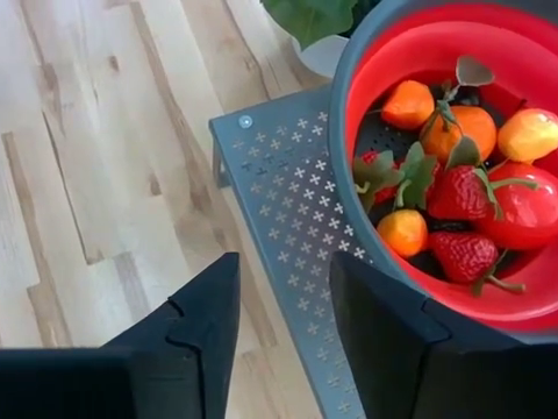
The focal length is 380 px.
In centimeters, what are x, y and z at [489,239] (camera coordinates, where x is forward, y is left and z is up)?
(22.9, -12.3, -1.7)

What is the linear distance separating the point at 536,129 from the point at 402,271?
13.3 centimetres

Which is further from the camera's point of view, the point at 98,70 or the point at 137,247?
the point at 98,70

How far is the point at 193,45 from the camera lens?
0.413m

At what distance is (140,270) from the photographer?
0.355 metres

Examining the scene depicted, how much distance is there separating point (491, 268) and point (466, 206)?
38mm

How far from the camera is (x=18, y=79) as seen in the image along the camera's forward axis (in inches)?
14.70

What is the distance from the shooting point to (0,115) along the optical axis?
0.363 m

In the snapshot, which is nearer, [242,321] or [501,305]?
[501,305]

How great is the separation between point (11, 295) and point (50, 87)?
210mm

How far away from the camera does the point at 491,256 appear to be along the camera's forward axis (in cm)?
22.0

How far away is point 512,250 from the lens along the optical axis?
24.3 centimetres

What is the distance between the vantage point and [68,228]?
1.154ft

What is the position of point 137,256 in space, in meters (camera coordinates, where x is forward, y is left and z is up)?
(0.357, 0.136, -0.045)

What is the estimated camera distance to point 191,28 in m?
0.417

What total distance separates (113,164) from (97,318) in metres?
0.149

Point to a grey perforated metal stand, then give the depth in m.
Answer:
(293, 175), 0.255 m

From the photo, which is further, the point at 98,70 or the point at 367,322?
the point at 98,70

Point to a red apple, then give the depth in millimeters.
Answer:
[526,210], 228 millimeters
